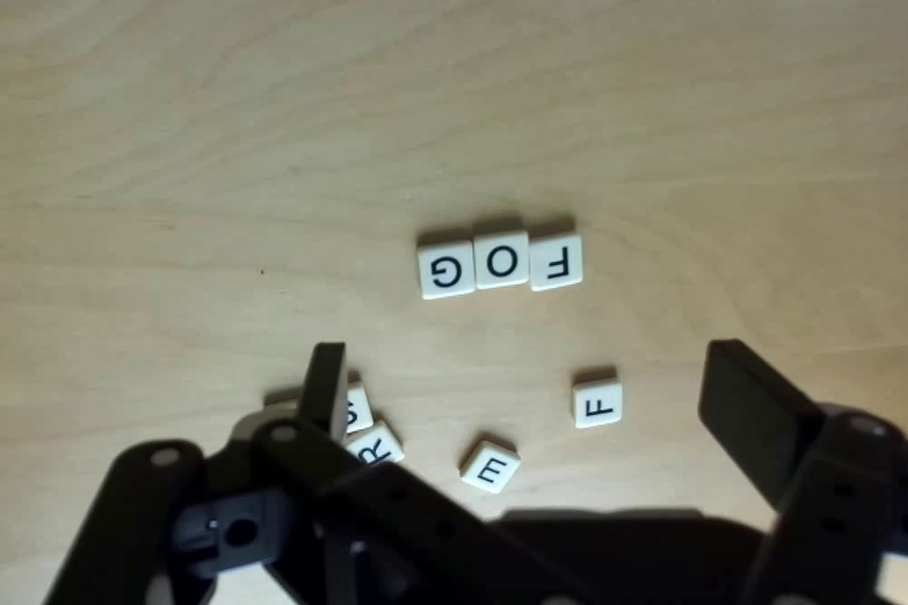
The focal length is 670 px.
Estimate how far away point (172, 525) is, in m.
0.092
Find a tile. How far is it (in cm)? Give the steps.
Position in the image: (554, 252)
Edges: (530, 265), (581, 258)
Apparent span = √((581 - 530)² + (265 - 258)²) = 51 px
Physical span ≈ 1.8 cm
Distance = focal length × physical span / apparent span = 670 × 1.8 / 51 = 23.6 cm
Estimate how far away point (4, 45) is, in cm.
18.3
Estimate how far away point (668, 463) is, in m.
0.282
